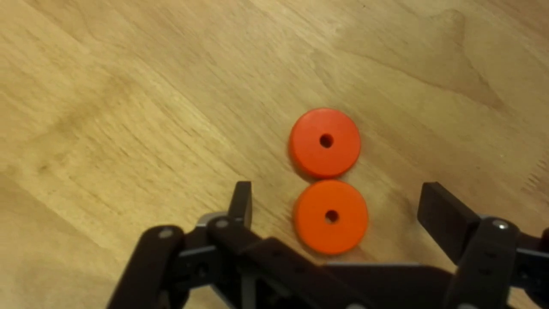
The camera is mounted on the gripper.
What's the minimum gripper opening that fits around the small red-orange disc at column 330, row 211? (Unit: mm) ~37 mm.
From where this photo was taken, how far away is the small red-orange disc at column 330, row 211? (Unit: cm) ~15.9 cm.
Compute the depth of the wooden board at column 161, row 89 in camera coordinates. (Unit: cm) ~16.9 cm.
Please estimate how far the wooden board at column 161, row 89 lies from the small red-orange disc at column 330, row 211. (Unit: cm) ~11.1 cm.
